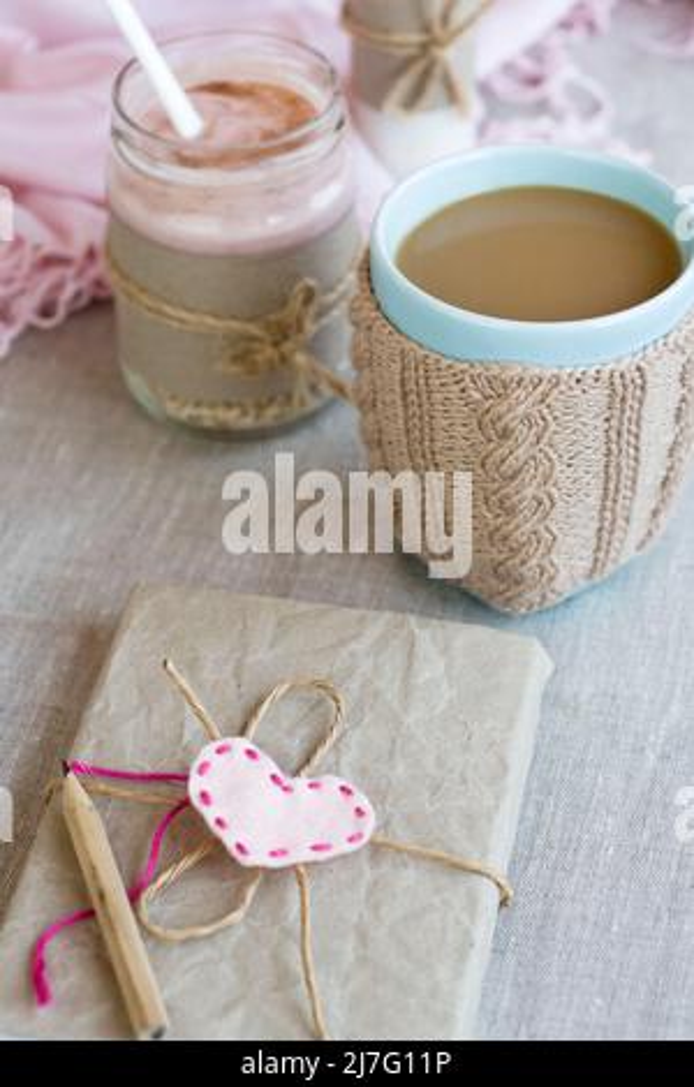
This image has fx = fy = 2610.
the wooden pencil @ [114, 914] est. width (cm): 0.9
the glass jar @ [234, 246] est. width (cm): 7.8
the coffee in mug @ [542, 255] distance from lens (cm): 75.5
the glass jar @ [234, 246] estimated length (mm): 125
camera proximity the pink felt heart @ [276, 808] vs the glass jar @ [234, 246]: pink felt heart
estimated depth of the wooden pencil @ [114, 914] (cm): 67.4
